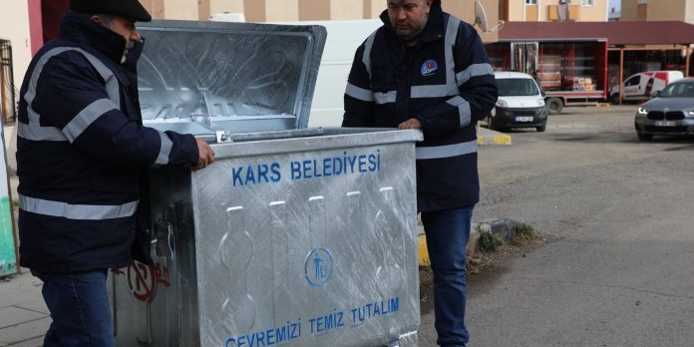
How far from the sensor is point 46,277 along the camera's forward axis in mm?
2956

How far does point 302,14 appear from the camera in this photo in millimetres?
20786

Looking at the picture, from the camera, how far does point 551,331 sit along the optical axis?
492 cm

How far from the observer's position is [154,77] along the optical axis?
13.1 feet

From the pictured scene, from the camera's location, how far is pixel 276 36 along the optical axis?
4241 millimetres

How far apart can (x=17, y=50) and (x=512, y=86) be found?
13898 mm

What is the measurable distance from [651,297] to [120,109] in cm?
413

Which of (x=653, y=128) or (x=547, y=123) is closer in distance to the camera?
(x=653, y=128)

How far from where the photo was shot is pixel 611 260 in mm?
6665

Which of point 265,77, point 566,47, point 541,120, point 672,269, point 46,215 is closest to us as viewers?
point 46,215

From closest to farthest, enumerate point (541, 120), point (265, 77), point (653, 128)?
point (265, 77) → point (653, 128) → point (541, 120)

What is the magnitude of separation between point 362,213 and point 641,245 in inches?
172

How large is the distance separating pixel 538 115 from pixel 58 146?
20.0 m

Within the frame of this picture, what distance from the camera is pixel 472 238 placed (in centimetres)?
678

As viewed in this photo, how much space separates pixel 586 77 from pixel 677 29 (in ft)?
35.3

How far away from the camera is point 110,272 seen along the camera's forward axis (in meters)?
3.54

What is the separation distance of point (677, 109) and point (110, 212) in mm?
16665

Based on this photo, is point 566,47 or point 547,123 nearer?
point 547,123

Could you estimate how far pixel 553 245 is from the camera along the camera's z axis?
7.27 metres

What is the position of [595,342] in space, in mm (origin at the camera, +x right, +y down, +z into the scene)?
(1450, 985, 4677)

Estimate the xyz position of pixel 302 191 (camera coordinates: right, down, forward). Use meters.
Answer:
(-0.19, 0.08, 3.40)

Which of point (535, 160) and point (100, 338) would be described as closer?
point (100, 338)

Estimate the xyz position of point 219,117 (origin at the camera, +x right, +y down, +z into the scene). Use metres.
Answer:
(-0.68, -0.30, 4.25)
